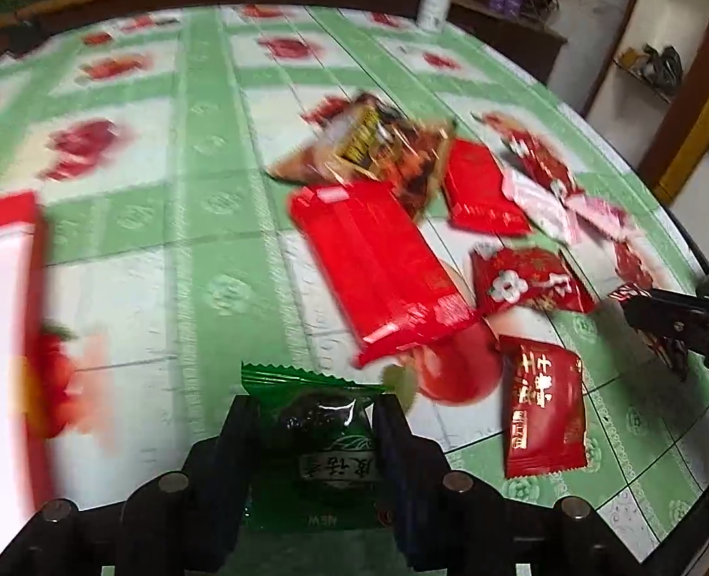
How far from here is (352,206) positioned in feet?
0.702

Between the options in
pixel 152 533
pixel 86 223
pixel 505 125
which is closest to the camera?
pixel 152 533

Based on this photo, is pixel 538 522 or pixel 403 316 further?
pixel 403 316

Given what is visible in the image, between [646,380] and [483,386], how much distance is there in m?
0.133

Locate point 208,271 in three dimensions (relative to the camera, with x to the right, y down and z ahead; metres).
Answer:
(-0.073, -0.009, 0.193)

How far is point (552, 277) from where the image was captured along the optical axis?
0.641ft

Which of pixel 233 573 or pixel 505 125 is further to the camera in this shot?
pixel 505 125

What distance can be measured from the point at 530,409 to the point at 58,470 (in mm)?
203

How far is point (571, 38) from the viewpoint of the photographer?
4.281 feet

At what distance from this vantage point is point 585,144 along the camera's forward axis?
1.360 ft

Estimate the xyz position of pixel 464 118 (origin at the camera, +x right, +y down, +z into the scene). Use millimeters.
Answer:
(113, -168, 367)

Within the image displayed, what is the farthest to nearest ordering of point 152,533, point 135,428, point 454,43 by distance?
point 454,43
point 135,428
point 152,533

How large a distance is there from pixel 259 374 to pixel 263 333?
6.5 centimetres

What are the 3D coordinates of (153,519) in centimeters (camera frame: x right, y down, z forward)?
(-3.6, 4.2, 5.8)

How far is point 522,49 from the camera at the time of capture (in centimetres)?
131.6

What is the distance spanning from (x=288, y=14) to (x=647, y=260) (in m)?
0.597

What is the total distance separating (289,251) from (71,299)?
119 millimetres

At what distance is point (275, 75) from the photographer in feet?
1.169

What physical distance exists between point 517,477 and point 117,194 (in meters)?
0.272

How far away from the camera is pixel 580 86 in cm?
136.9

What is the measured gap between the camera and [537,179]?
30.8cm

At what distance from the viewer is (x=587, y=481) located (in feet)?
0.521
